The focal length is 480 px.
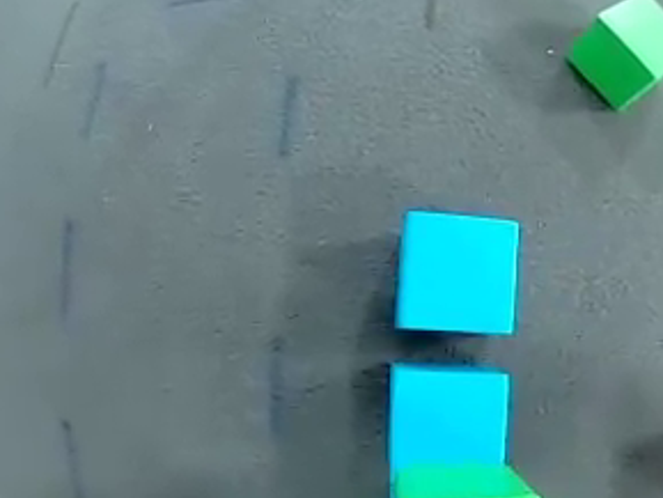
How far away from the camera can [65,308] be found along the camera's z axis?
0.525 feet

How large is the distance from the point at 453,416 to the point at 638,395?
0.252ft

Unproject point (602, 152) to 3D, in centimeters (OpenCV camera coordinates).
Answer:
(9.3, -3.8, 15.2)

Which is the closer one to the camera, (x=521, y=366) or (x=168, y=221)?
(x=521, y=366)

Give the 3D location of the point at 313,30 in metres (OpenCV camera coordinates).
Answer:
(-0.011, -0.082, 0.170)

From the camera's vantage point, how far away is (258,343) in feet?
0.493

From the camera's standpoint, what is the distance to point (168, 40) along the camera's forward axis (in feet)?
0.578

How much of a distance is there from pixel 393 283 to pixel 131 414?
0.100 metres

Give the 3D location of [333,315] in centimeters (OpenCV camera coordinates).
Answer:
(0.1, 2.0, 14.9)

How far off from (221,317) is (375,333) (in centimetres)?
5.0

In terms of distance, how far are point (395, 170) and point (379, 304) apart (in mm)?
44

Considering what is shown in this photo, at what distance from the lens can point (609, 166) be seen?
15.0cm

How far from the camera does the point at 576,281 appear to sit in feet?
0.472

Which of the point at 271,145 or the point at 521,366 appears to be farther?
the point at 271,145

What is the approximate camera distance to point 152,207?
0.534 ft

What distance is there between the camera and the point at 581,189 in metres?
0.150

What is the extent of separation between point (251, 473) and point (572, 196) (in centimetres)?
14.2

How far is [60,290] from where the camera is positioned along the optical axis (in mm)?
162

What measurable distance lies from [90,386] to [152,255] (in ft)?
0.167

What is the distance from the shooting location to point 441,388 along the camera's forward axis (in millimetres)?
114
